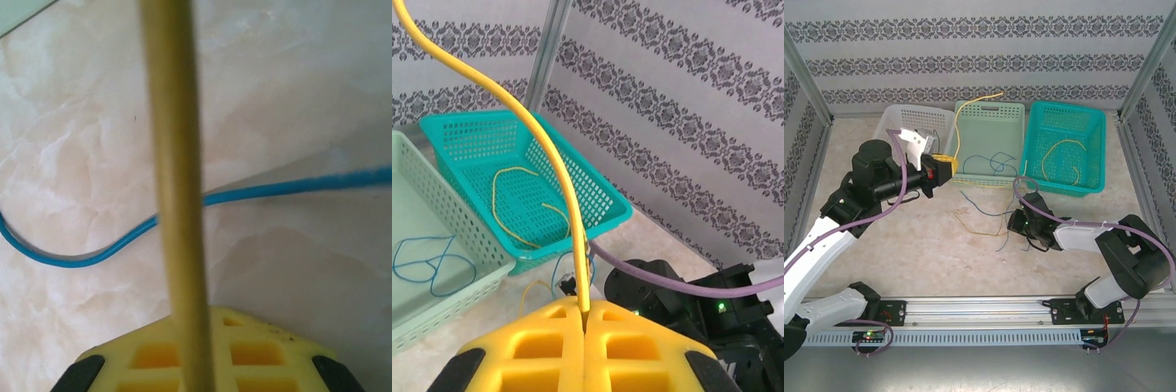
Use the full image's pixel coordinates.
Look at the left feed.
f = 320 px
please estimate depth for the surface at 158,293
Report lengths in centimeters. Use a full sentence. Along the camera's viewing axis, the surface at 158,293 is 10.4 centimeters out.
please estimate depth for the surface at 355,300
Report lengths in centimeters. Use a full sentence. Along the camera's viewing axis, the surface at 355,300 is 7.3 centimeters out.
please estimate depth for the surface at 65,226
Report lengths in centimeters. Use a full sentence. Along the camera's viewing axis, the surface at 65,226 is 13.0 centimeters out.
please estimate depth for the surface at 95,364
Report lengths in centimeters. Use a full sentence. Along the camera's viewing axis, the surface at 95,364 is 6.1 centimeters out.
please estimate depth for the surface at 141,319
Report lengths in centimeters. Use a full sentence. Along the camera's viewing axis, the surface at 141,319 is 10.9 centimeters out.
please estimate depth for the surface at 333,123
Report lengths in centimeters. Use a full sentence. Along the camera's viewing axis, the surface at 333,123 is 7.6 centimeters out.
